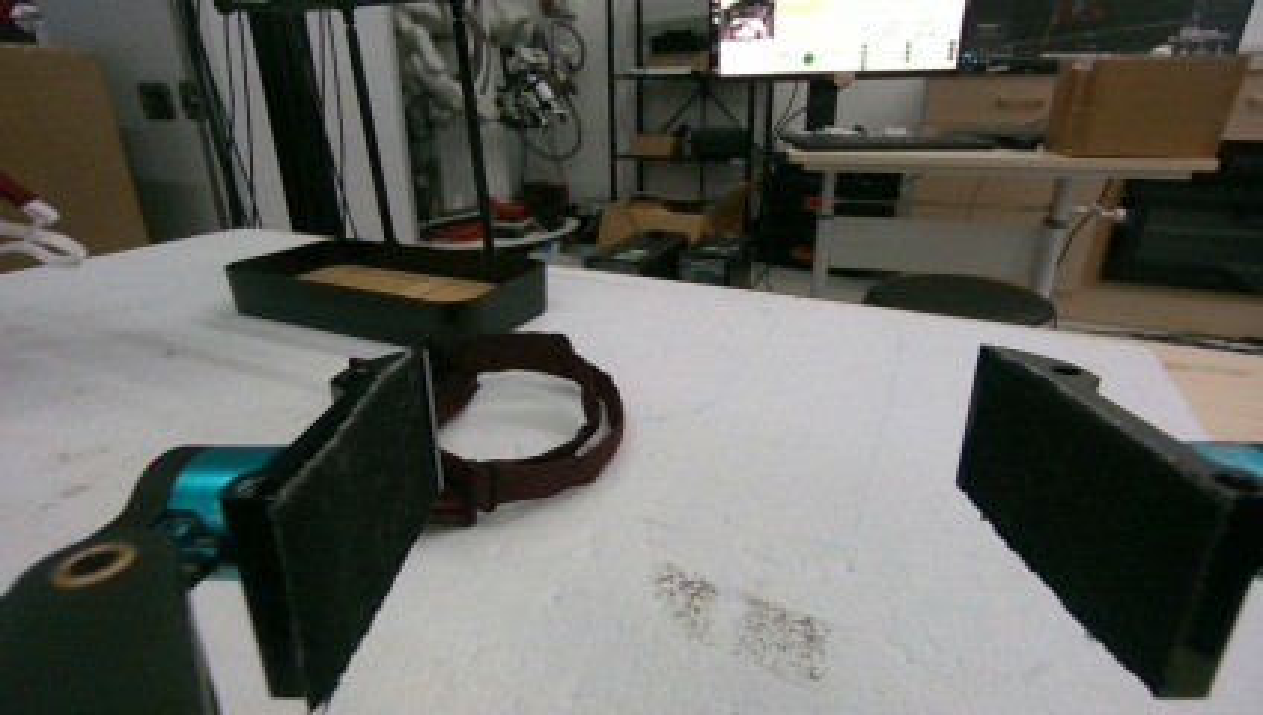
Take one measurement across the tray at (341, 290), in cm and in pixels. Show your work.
Real span ≈ 20.1 cm
Opposite edges: (229, 278), (543, 309)
Span in pixels = √((543 − 229)² + (309 − 278)²) = 316 px
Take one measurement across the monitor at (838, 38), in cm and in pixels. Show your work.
Real span ≈ 58.5 cm
Opposite edges: (713, 38), (957, 38)
Span in pixels = 957 − 713 = 244 px
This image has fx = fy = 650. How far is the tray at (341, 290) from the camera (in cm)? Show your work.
Distance = focal length × real span / span in pixels = 650 × 20.1 / 316 = 41.3 cm
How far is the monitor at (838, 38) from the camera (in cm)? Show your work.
Distance = focal length × real span / span in pixels = 650 × 58.5 / 244 = 155.8 cm
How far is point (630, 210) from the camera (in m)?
2.595
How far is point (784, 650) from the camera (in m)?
0.172
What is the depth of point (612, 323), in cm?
40.4
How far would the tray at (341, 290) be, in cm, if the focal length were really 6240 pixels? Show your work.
Distance = focal length × real span / span in pixels = 6240 × 20.1 / 316 = 396.9 cm
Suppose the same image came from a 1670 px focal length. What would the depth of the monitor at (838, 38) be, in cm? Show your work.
Distance = focal length × real span / span in pixels = 1670 × 58.5 / 244 = 400.4 cm
